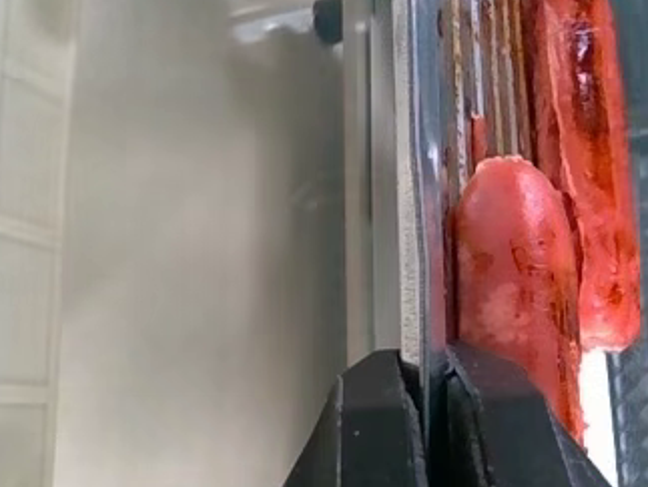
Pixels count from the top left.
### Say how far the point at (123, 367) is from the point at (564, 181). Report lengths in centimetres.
11

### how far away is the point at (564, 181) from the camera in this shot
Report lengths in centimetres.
17

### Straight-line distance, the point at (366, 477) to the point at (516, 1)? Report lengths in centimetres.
13

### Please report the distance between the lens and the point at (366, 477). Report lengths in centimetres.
7

